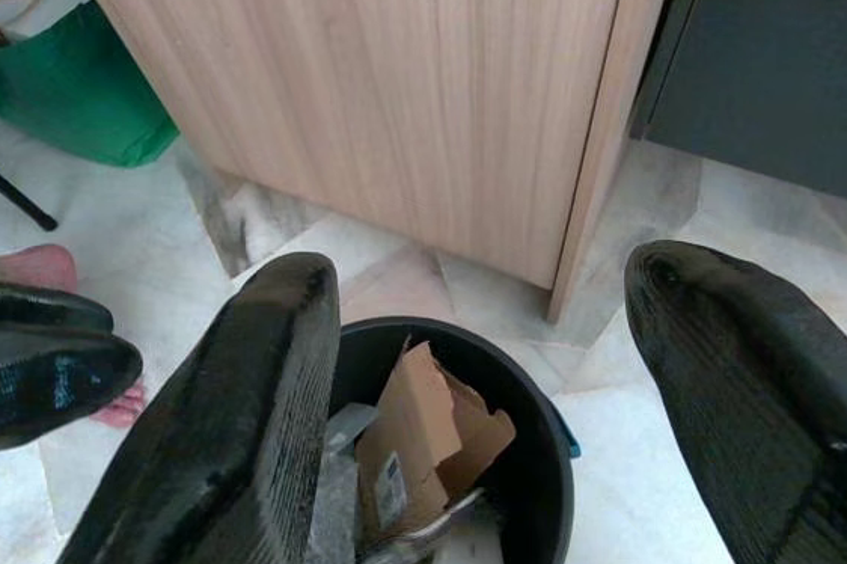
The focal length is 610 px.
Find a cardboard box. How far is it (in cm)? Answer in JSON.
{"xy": [434, 436], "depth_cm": 47.5}
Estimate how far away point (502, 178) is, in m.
0.625
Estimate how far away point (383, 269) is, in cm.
85.2
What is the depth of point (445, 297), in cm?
82.6
